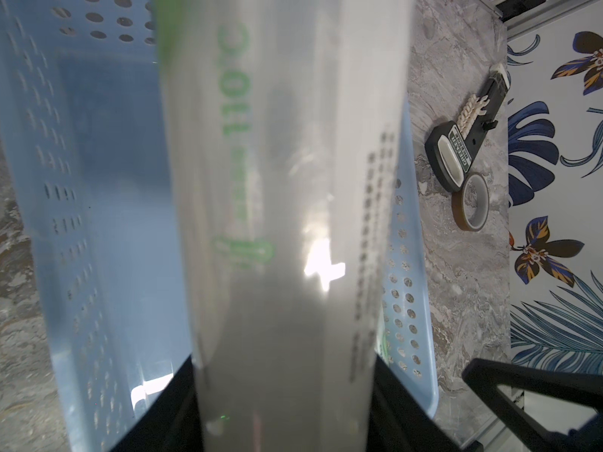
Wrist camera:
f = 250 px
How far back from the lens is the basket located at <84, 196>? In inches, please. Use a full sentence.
The basket located at <84, 196> is at a depth of 6.3 inches.
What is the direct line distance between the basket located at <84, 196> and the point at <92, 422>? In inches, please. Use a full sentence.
Taking depth into account, the basket located at <84, 196> and the point at <92, 422> are 4.9 inches apart.
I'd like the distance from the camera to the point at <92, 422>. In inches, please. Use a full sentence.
Relative to the camera, the point at <92, 422> sits at a depth of 4.6 inches.
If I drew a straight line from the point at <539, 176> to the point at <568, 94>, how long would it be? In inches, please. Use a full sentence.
The distance separating the point at <539, 176> and the point at <568, 94> is roughly 6.0 inches.
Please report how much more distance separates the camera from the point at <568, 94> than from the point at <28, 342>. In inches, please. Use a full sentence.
The point at <568, 94> is farther from the camera than the point at <28, 342> by 14.9 inches.
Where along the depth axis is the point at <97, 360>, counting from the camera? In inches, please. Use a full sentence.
Relative to the camera, the point at <97, 360> sits at a depth of 5.4 inches.
